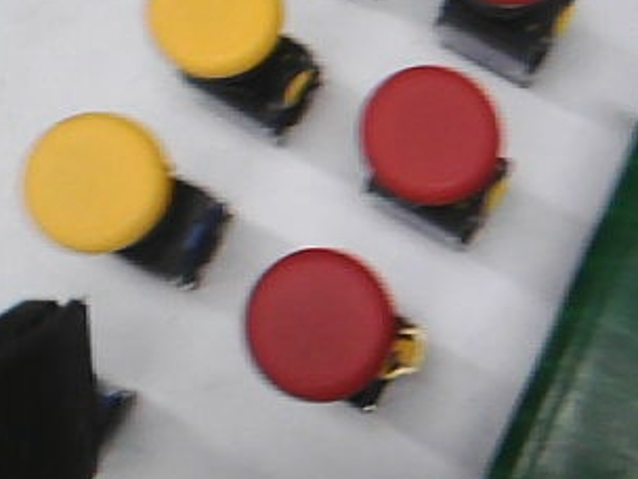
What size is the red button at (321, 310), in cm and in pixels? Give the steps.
True size: about 3.7 cm
Edges: (321, 248), (321, 400)
Apparent size = 400 - 248 = 152 px
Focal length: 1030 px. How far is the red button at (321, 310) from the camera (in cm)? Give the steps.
Depth = focal length * true size / apparent size = 1030 * 3.7 / 152 = 25.1 cm
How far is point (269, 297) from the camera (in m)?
0.26
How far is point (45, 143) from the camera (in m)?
0.27
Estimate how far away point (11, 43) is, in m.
0.35
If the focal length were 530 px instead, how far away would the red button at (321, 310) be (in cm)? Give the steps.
Depth = focal length * true size / apparent size = 530 * 3.7 / 152 = 12.9 cm
